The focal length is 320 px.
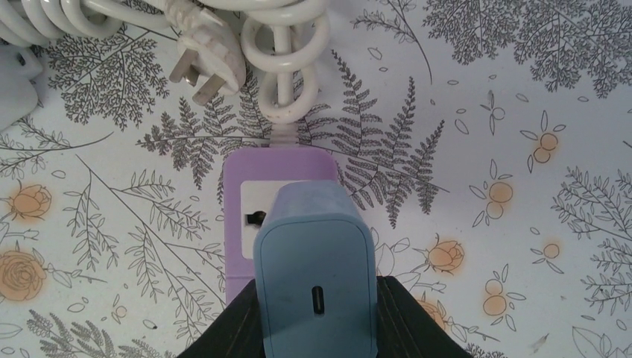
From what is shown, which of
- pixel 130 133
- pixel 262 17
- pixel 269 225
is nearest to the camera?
pixel 269 225

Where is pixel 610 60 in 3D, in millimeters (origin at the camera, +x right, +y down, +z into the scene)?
(156, -65, 168)

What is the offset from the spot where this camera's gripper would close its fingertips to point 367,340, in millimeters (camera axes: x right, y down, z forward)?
(11, 6, -15)

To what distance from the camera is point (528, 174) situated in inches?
6.69

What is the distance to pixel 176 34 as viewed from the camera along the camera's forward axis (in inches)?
6.39

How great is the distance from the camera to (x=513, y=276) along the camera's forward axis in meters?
0.17

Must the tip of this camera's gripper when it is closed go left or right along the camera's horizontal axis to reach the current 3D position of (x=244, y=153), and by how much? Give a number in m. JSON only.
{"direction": "left", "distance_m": 0.033}

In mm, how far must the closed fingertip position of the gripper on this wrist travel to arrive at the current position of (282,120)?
83

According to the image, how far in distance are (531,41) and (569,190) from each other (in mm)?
82

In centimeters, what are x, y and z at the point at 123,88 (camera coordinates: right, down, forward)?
(-10.0, -4.8, 16.3)

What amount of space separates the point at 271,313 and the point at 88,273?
141 mm

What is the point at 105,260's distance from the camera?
0.17 meters

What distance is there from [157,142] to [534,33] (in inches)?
8.09

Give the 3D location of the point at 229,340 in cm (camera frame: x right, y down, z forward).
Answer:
(-1.7, 3.0, 6.0)

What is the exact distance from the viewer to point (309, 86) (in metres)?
0.14

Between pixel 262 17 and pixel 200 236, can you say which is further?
pixel 200 236

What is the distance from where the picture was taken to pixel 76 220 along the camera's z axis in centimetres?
16.6

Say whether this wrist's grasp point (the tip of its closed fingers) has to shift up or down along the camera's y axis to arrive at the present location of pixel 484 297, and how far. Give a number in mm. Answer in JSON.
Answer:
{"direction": "down", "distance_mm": 29}

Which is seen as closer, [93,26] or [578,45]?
[93,26]

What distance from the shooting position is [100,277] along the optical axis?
0.548 feet

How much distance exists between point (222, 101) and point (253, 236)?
7.3 centimetres

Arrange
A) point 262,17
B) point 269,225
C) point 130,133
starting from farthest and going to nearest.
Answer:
point 130,133 → point 262,17 → point 269,225

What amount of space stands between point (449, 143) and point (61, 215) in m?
0.21

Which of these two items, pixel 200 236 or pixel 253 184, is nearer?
pixel 253 184

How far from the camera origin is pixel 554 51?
0.17 m

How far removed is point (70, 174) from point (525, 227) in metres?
0.24

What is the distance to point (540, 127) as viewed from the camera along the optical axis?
6.66 inches
